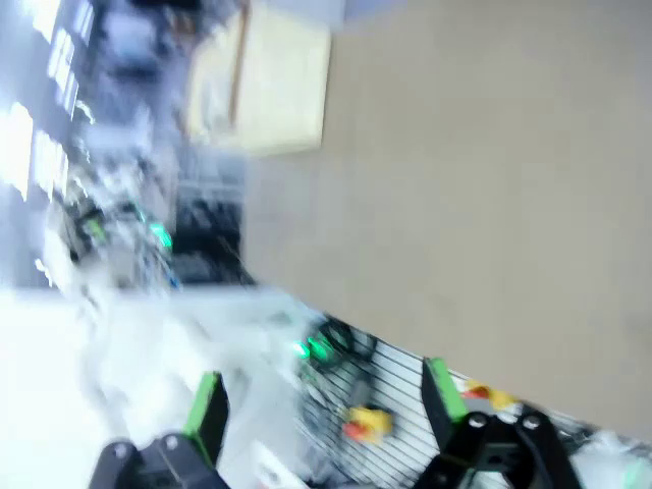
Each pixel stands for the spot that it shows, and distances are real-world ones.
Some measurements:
<question>What is the Euclidean distance between the point at [35, 89] and the point at [403, 43]?</question>
<answer>The Euclidean distance from the point at [35, 89] to the point at [403, 43] measures 360.2 cm.</answer>
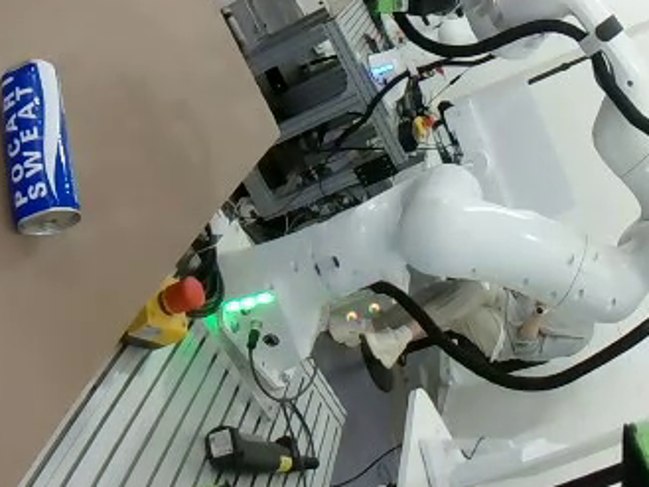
<question>What is the Euclidean distance between the point at [247, 99] and the point at [22, 330]?</question>
<answer>The Euclidean distance from the point at [247, 99] to the point at [22, 330] measures 62.5 cm.</answer>
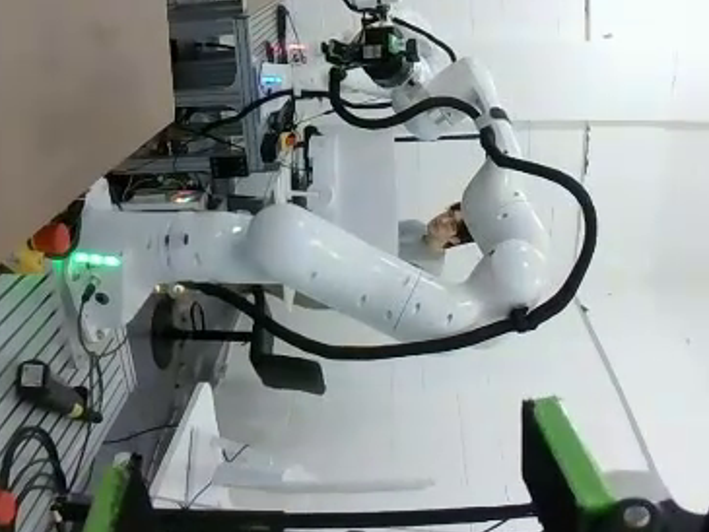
<question>What is the Euclidean distance between the point at [632, 113] and the point at [344, 412]?</question>
<answer>The Euclidean distance from the point at [632, 113] to the point at [344, 412] measures 256.1 cm.</answer>
